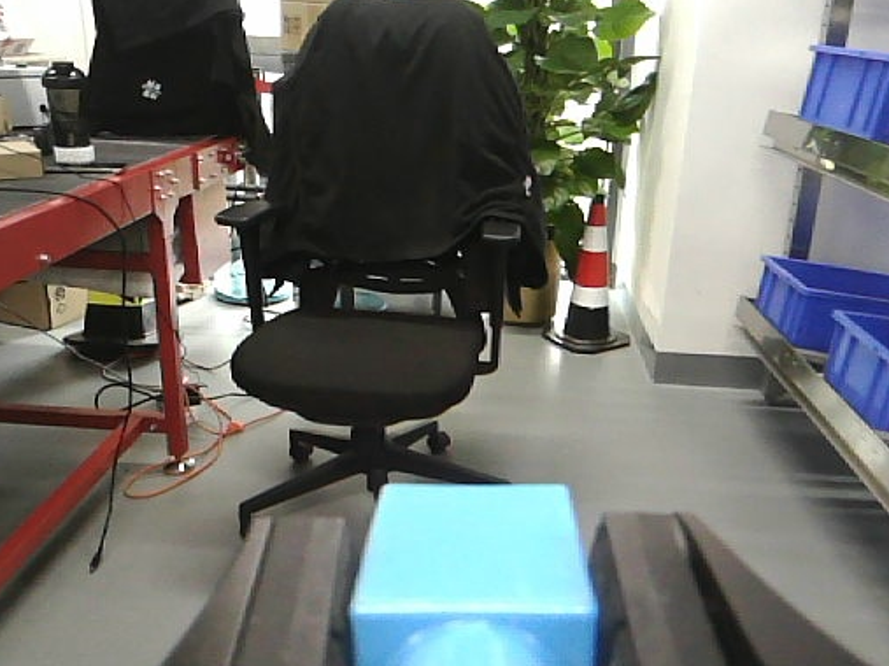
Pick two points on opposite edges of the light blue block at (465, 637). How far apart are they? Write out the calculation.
Actual size ≈ 2.6 cm
Edge pixels: (351, 637), (597, 637)
Size in the image = 597 - 351 = 246 px
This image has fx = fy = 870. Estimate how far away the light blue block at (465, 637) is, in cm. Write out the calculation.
Distance from the camera = focal length × actual size / size in the image = 870 × 2.6 / 246 = 9.2 cm
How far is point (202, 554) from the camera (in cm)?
184.8
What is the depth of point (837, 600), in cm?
177.1
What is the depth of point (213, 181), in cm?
222.4
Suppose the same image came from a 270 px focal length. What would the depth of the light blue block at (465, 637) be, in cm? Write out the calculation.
Distance from the camera = focal length × actual size / size in the image = 270 × 2.6 / 246 = 2.9 cm
